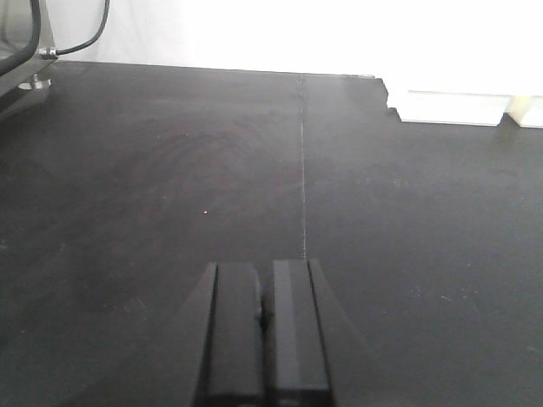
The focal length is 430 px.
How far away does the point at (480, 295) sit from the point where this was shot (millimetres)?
Looks like 333 millimetres.

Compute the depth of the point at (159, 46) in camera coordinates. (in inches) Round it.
Somewhere near 30 inches.

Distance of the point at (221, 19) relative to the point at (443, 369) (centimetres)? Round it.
I'd say 65 centimetres.

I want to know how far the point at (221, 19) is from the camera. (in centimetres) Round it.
I'd say 74 centimetres.

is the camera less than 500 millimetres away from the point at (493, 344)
yes

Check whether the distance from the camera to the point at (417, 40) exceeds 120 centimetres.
no

